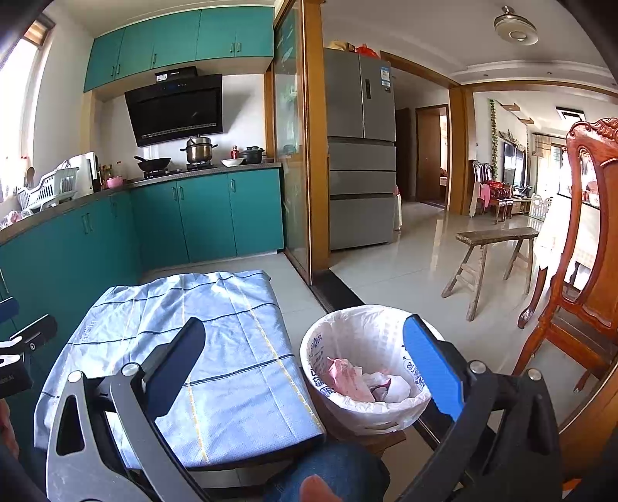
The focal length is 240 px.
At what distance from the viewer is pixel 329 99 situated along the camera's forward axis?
157.9 cm

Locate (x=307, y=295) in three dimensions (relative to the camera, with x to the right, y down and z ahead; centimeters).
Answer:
(0.9, 27.4, 143.7)

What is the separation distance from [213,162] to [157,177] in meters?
0.612

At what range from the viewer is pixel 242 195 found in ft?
5.868

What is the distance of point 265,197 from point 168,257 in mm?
947

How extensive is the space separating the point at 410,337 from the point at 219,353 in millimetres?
362

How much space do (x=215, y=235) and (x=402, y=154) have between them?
4174 millimetres

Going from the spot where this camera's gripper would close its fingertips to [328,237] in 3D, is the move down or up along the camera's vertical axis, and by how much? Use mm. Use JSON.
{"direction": "up", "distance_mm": 128}

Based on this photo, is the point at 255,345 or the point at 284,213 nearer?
the point at 255,345

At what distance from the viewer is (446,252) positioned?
6.484 ft

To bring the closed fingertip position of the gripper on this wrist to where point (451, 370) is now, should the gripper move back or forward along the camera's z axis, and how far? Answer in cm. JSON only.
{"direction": "back", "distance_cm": 6.2}

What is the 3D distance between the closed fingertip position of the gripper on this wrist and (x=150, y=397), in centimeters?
9.2

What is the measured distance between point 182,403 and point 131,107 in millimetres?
2238

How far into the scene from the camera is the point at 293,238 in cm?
179.3

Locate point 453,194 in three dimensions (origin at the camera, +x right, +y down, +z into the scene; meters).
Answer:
(2.602, -1.003, 3.548)

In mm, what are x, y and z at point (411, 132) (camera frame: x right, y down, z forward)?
(2151, -2419, 4084)

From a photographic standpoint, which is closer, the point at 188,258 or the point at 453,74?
the point at 188,258

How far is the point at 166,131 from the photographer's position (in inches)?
67.66

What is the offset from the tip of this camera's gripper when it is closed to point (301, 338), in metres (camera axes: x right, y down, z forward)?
(-0.023, 0.382, 0.948)

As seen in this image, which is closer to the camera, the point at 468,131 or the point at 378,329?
the point at 378,329

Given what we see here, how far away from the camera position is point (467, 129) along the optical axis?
9.608 feet

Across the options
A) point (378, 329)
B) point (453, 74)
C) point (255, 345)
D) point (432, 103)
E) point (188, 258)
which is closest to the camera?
point (255, 345)

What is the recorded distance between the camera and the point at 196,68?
4.785 ft

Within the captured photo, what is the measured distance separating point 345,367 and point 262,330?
0.171 metres

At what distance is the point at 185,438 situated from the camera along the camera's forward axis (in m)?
0.206

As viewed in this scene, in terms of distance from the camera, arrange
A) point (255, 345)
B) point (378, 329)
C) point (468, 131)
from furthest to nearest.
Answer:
point (468, 131), point (378, 329), point (255, 345)

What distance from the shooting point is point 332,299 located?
4.538ft
